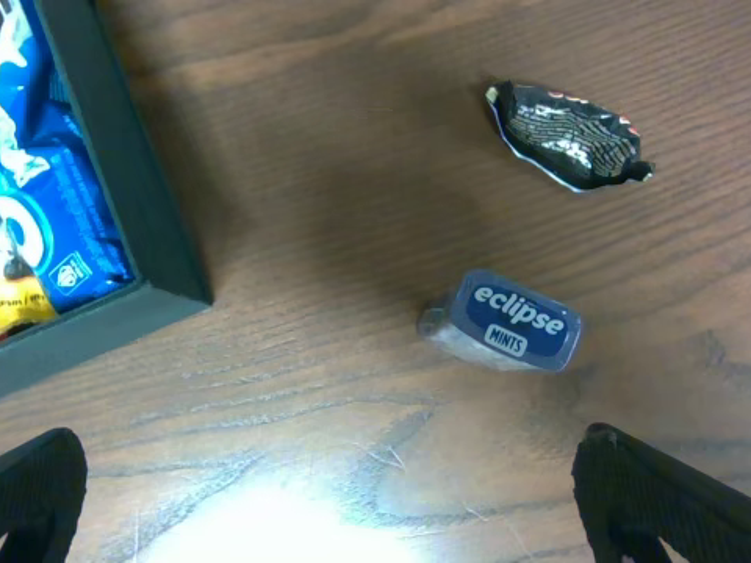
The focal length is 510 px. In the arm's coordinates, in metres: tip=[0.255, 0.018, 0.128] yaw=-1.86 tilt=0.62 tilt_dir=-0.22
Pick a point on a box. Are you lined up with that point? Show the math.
Box: pixel (165, 296)
Spot straight below the gripper: (342, 413)
Error right in the picture ~ -0.064 m
Error up in the picture ~ 0.046 m
Picture right, in the arm's axes = (cos(yaw), sin(yaw)) = (cos(-1.86), sin(-1.86)) = (-0.285, -0.958)
Picture up, in the arm's axes = (-sin(yaw), cos(yaw)) = (0.958, -0.285)
Move = error right * picture right + error up * picture up = -0.064 * (-0.285, -0.958) + 0.046 * (0.958, -0.285) = (0.062, 0.048) m
New position = tip + move = (0.255, 0.018) + (0.062, 0.048) = (0.317, 0.066) m
Distance to move = sqrt(0.062**2 + 0.048**2) = 0.078 m
Lined up (within 0.02 m)? 0.078 >= 0.02, so no
